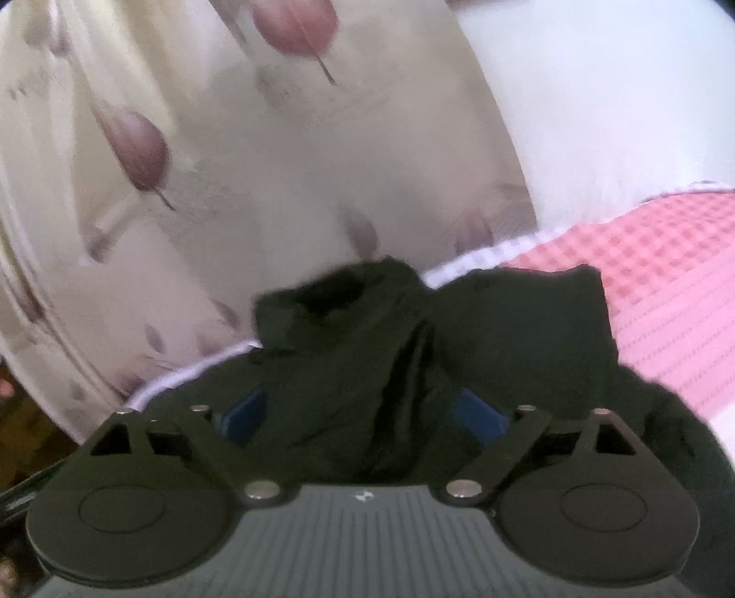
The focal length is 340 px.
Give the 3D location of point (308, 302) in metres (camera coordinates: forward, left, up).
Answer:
(0.414, 0.076, 0.012)

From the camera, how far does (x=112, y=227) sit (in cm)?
48.5

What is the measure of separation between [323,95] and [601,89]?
1.116ft

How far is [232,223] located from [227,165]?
80mm

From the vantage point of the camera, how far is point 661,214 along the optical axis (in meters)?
0.320

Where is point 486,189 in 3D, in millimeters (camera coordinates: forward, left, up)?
(384, -139, 149)

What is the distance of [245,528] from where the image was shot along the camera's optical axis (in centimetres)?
4.5

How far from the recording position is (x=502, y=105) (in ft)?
1.094

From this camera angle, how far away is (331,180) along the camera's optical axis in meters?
0.386

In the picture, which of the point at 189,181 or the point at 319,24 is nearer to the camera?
the point at 319,24

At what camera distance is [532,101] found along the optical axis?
326 mm

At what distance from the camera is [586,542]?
38 mm

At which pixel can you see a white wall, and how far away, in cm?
[620,101], 29.2 cm

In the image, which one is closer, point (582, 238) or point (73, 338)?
point (582, 238)

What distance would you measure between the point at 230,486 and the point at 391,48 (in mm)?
402

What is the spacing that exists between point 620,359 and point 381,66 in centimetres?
36.1

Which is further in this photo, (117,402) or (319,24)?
(117,402)

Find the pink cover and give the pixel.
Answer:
[680,276]

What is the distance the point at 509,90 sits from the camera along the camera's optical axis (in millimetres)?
324
